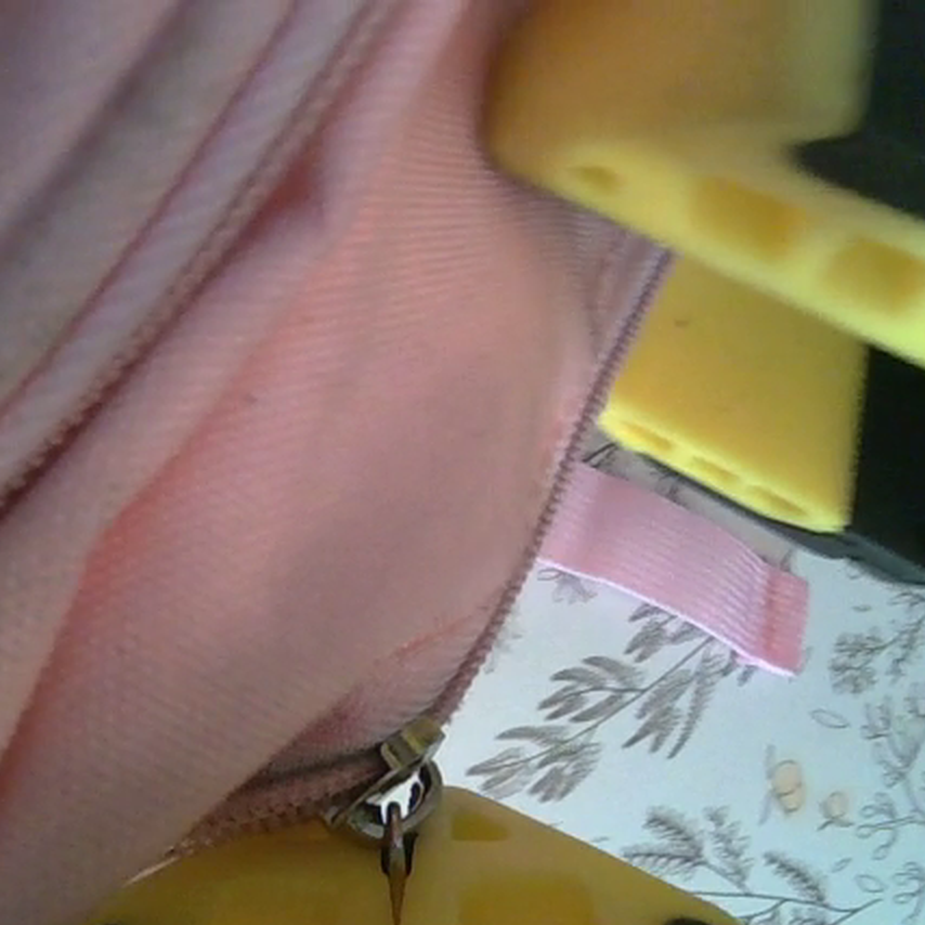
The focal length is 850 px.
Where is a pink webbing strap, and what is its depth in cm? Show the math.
Pixel: (620, 536)
Endpoints: (665, 610), (708, 522)
Size in pixels = sqrt((708 - 665)^2 + (610 - 522)^2) = 98 px
Real size: about 2.4 cm
Depth = focal length * real size / size in pixels = 850 * 2.4 / 98 = 20.8 cm
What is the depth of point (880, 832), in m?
0.23
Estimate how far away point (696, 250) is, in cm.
7.3
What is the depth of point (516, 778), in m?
0.18
